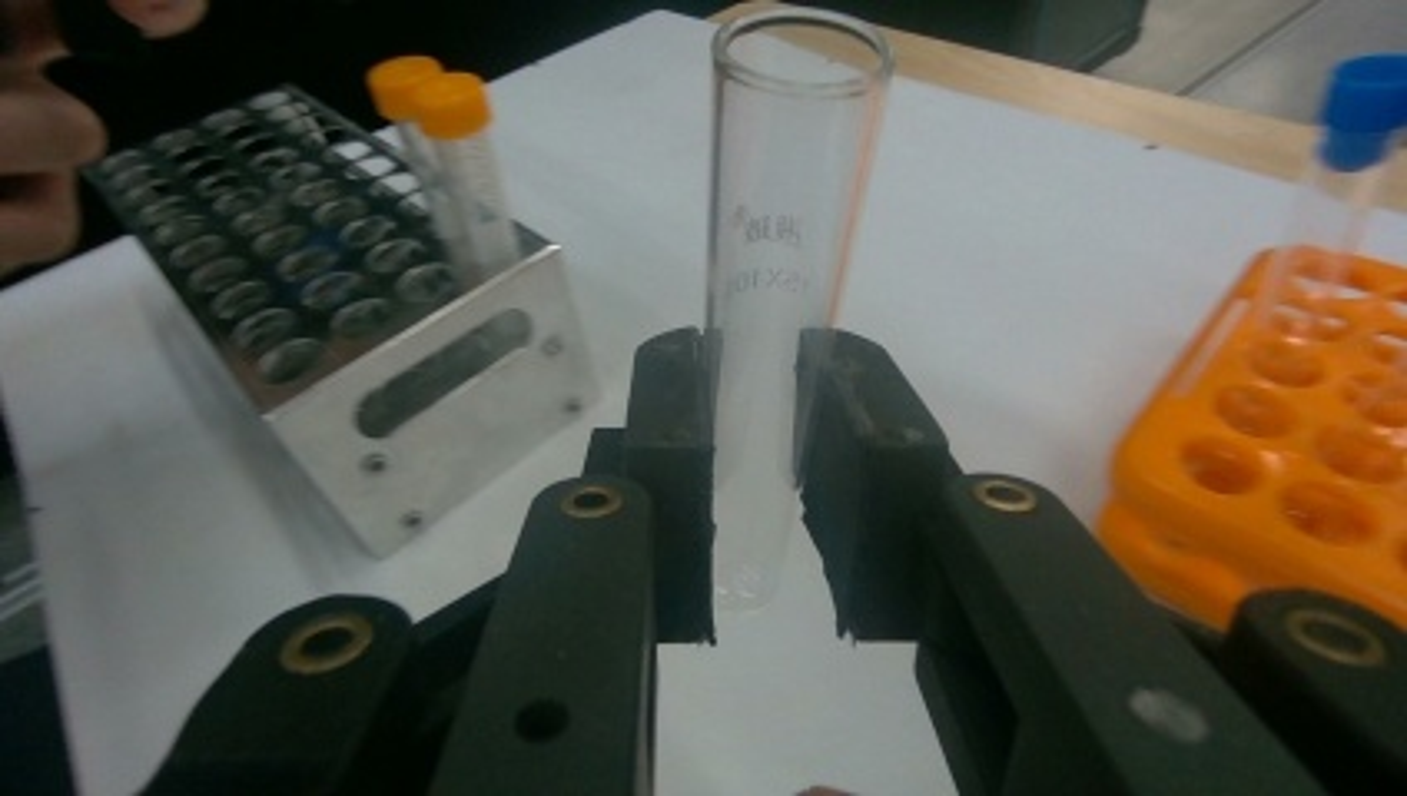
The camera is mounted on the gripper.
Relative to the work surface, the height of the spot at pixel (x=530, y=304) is six centimetres.
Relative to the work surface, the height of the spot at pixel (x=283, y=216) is seven centimetres.
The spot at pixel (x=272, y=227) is seven centimetres above the work surface.
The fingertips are eleven centimetres off the work surface.
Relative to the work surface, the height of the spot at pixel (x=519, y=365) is four centimetres.
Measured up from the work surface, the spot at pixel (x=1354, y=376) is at five centimetres.
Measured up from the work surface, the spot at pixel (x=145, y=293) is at zero centimetres.
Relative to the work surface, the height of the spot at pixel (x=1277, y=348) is five centimetres.
